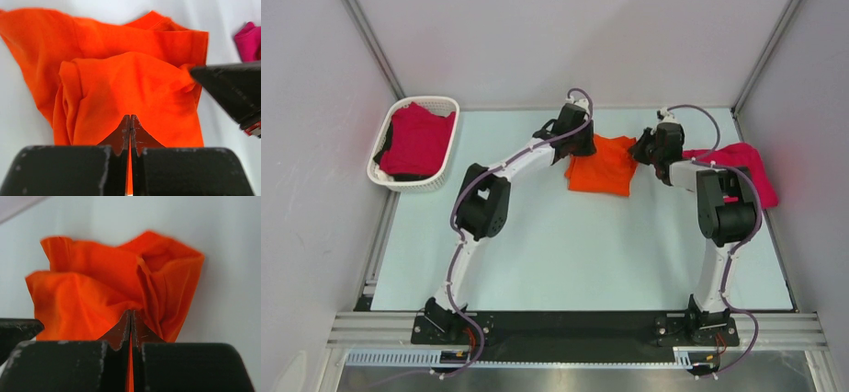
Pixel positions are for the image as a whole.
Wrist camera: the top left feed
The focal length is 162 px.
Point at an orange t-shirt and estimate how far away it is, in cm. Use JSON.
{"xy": [130, 81], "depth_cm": 18.2}
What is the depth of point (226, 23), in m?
0.30
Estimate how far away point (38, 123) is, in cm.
17.7
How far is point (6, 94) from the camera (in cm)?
16.6
